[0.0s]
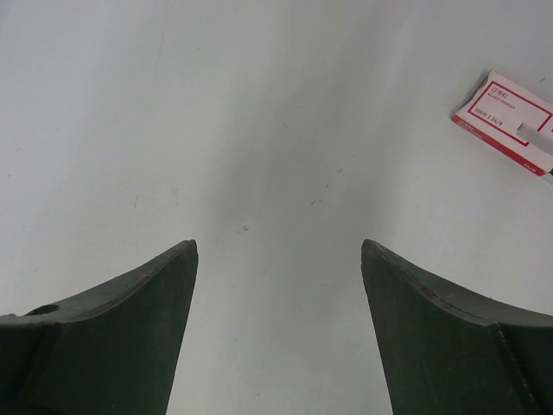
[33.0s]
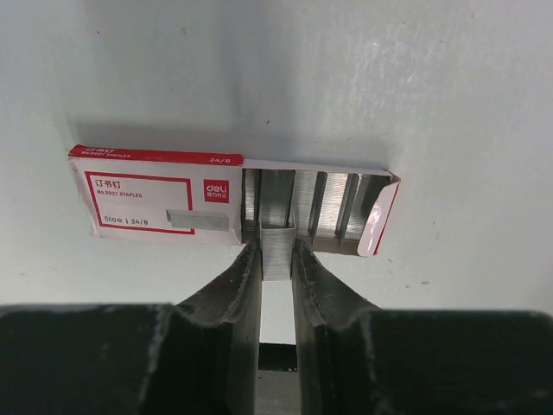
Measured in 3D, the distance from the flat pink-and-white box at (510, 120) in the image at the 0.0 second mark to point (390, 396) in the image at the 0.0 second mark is 7.9 inches.
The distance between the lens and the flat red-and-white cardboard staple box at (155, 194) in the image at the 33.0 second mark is 5.3 inches.
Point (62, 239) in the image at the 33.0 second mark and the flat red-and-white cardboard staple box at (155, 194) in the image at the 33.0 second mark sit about 2.6 inches from each other.
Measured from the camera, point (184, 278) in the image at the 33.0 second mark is 6.9 inches away.
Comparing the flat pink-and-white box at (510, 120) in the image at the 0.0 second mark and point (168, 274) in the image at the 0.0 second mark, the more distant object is the flat pink-and-white box at (510, 120) in the image at the 0.0 second mark.
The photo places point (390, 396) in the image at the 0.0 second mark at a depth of 4.4 inches.
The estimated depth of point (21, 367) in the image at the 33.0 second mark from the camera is 1.2 inches.
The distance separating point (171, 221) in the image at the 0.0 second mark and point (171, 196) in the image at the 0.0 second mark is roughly 0.8 inches.
